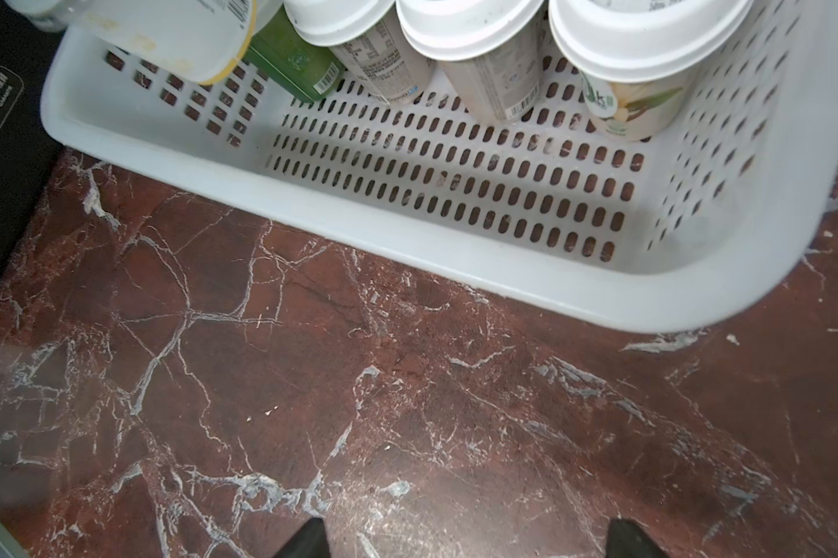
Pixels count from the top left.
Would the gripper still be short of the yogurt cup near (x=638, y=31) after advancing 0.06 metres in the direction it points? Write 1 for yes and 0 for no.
1
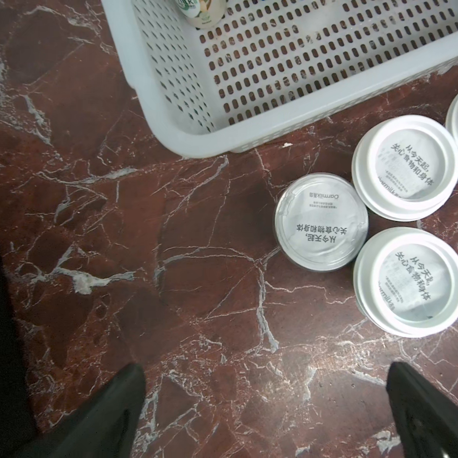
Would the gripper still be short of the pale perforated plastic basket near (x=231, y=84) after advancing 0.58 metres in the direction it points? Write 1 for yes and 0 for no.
0
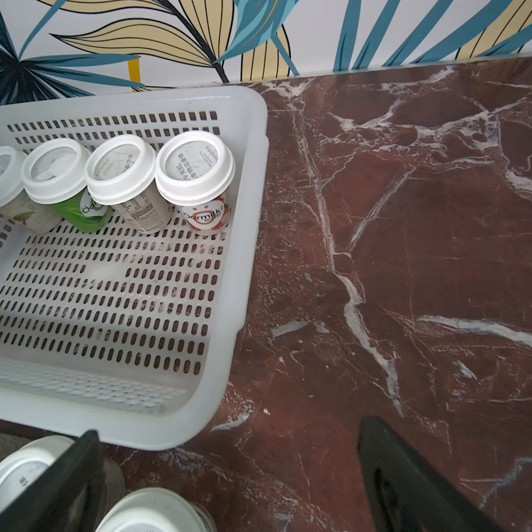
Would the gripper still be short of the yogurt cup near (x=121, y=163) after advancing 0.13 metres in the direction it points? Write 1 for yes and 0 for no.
1
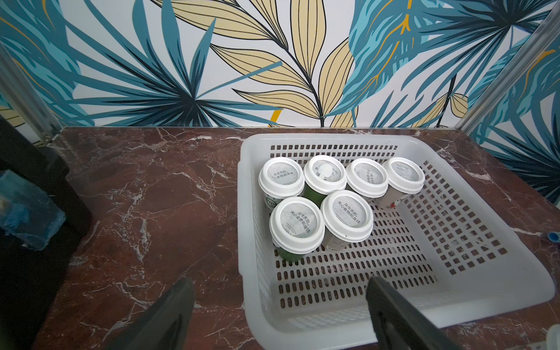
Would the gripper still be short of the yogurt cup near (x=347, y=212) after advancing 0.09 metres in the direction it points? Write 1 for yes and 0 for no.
1
